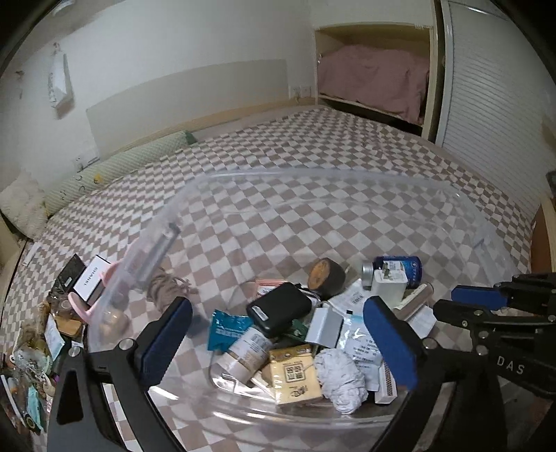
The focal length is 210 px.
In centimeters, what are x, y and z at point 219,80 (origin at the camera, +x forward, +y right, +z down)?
(87.8, -30.0, -84.1)

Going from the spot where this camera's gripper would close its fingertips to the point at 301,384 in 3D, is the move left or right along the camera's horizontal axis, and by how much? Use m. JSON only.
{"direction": "right", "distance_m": 0.029}

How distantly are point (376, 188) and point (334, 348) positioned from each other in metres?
0.201

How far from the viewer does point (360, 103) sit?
0.955 m

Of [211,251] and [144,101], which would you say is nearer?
[211,251]

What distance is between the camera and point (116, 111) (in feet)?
2.258

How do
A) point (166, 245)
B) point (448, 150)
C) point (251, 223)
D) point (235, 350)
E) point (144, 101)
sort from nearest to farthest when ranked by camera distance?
point (166, 245), point (235, 350), point (251, 223), point (448, 150), point (144, 101)

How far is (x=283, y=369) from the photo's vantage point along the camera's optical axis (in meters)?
0.213

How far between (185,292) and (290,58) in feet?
4.452

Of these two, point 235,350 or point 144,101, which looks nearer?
point 235,350

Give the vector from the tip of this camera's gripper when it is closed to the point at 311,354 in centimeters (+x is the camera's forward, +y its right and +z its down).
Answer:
(9.5, 4.2, 10.3)

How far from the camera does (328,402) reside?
0.692ft

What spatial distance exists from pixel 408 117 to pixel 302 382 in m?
1.091

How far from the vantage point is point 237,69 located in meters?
0.879

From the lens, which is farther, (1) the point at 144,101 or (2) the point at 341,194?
(1) the point at 144,101

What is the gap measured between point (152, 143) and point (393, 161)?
1.058 metres

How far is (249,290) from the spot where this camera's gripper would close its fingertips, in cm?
24.7

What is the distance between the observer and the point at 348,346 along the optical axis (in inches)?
8.52

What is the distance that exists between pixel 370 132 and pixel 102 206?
3.953ft

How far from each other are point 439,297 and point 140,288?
44.4cm

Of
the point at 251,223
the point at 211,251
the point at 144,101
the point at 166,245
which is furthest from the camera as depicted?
the point at 144,101

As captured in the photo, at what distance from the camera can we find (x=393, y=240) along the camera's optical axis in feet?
1.331

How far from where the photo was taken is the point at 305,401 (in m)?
0.186

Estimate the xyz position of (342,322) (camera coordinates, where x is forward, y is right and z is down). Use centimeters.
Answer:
(24.5, 8.4, 10.5)

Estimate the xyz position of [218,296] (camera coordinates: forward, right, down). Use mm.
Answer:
(362, -102, 103)

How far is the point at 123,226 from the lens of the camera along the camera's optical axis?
1.716ft

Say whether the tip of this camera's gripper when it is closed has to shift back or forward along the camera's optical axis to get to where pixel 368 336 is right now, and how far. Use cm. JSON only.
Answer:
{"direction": "forward", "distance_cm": 8.2}
